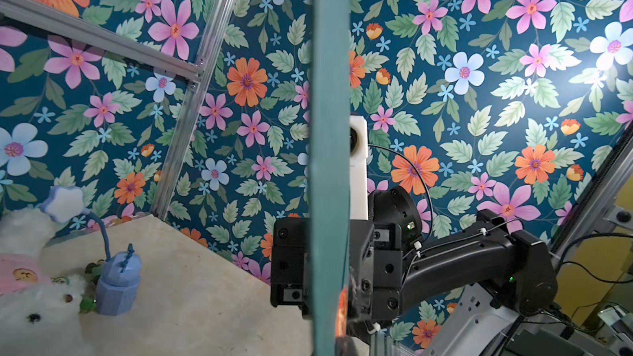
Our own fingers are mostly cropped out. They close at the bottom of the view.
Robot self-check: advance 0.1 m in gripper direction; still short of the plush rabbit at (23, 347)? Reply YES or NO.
YES
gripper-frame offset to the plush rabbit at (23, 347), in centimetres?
35.7 cm to the left, 19.5 cm down, 14.0 cm forward
